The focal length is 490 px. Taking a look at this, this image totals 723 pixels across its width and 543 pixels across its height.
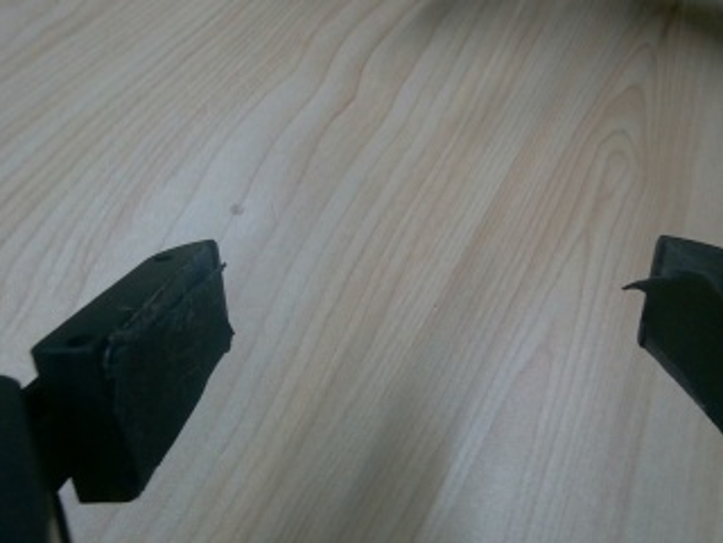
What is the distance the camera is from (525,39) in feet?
0.774

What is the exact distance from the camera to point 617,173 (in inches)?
7.91

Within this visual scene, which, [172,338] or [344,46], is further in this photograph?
[344,46]

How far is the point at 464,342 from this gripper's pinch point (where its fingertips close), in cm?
5.2

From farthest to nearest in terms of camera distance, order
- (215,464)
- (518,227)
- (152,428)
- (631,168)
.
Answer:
(631,168) > (518,227) > (215,464) > (152,428)

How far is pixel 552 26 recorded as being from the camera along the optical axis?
0.245m

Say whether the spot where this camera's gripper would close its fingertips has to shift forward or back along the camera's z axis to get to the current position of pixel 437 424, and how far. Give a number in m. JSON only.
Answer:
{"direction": "forward", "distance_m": 0.033}

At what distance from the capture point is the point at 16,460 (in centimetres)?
5.6

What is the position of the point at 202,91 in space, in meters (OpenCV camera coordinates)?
(-0.060, -0.068, 0.192)

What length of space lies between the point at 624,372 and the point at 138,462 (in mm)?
149

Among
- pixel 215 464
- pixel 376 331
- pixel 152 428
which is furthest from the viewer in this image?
pixel 376 331

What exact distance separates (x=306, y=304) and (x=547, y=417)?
0.083m

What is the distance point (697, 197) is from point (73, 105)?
24.9cm

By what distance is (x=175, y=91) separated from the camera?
0.190m

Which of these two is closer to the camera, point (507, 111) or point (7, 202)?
point (7, 202)

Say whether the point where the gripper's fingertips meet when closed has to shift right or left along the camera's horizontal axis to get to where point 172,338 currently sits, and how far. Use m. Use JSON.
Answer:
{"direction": "left", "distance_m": 0.048}

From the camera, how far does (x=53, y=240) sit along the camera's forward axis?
15.6 cm

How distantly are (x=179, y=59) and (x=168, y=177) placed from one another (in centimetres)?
5.8

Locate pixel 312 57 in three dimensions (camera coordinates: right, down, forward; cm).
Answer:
(-2.0, -9.0, 20.9)

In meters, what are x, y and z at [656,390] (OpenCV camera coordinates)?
(0.099, 0.040, 0.157)

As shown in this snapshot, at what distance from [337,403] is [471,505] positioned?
47 mm

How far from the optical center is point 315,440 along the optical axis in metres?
0.137

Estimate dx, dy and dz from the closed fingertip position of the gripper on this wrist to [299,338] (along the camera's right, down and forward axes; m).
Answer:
(-0.038, 0.018, 0.040)

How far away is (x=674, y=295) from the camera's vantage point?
0.264 ft

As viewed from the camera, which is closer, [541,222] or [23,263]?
[23,263]

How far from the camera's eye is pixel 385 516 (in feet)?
0.427

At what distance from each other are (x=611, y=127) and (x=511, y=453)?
15.6cm
